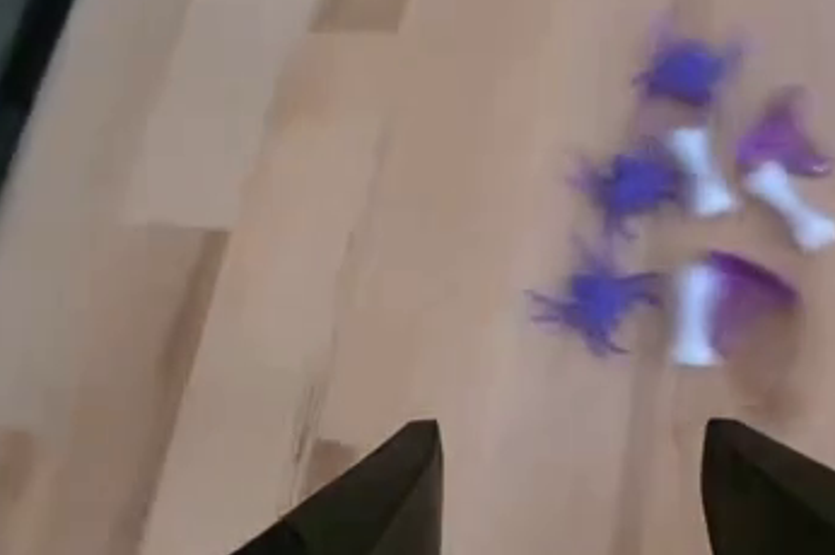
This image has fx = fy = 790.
Q1. Does the end effector need a leftward or rightward shift to align with the small white bone at (814, 230)?
A1. Right for the small white bone at (814, 230).

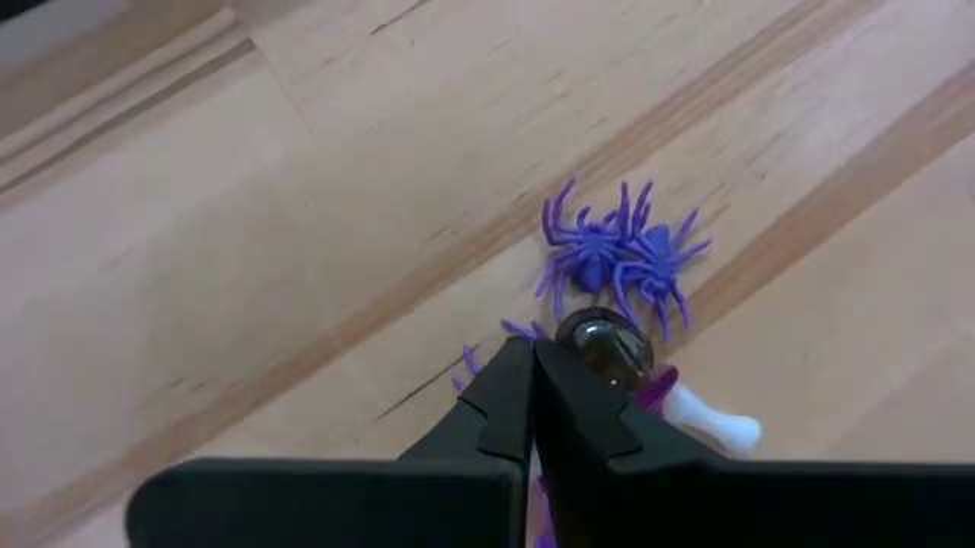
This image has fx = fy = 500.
Q2. Does the end effector need a leftward or rightward shift to align with the purple spider at (590, 244)?
A2. Right for the purple spider at (590, 244).

